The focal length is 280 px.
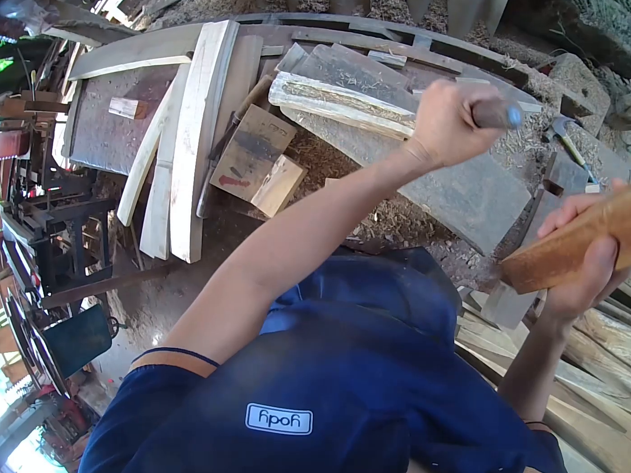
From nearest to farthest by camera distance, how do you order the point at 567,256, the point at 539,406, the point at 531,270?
the point at 567,256 → the point at 531,270 → the point at 539,406

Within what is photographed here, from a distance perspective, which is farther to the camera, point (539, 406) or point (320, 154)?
point (320, 154)

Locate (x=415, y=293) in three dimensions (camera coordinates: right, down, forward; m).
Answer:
(0.130, 0.075, 0.342)

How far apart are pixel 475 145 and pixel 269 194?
1.491ft

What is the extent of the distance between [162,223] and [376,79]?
2.096 feet

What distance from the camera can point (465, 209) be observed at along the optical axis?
0.406 metres

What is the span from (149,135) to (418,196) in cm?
73.8

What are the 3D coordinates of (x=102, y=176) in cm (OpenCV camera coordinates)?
(-161.5, -46.0, 158.5)

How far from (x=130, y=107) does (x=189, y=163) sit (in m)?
0.344

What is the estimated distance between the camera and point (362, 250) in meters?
0.612

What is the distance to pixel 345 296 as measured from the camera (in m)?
0.335

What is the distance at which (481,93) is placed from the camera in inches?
7.22

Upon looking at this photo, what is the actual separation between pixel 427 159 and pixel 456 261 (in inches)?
16.01

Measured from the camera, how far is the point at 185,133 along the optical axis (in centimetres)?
58.3

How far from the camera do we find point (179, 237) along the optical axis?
680 millimetres

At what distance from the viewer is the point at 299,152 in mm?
591

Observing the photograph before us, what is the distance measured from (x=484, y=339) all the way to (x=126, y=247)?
6.922 ft

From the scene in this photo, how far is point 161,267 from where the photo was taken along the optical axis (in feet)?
5.137

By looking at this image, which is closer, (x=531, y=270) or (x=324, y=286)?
(x=531, y=270)

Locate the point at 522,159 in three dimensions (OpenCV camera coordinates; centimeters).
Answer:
(44.7, -17.8, 46.7)

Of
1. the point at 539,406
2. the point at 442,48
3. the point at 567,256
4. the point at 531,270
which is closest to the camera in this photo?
the point at 567,256

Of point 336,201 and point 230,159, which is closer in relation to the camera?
point 336,201

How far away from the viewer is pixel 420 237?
0.570 m
